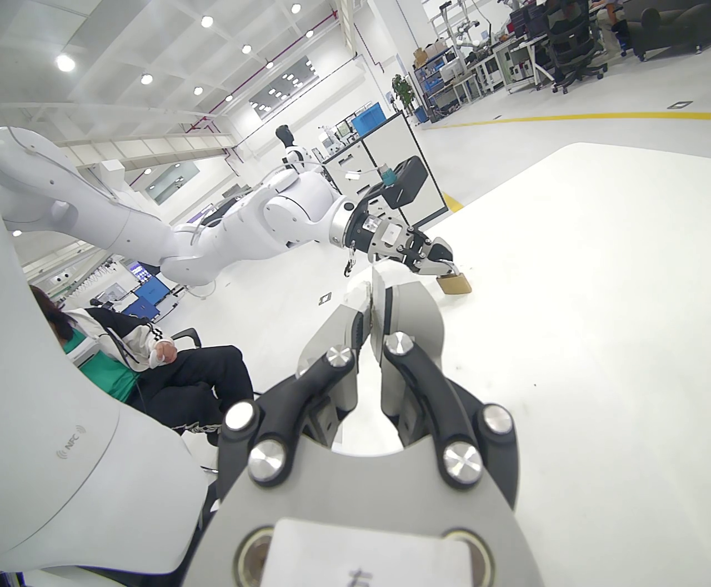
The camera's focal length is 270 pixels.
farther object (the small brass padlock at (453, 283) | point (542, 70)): point (542, 70)
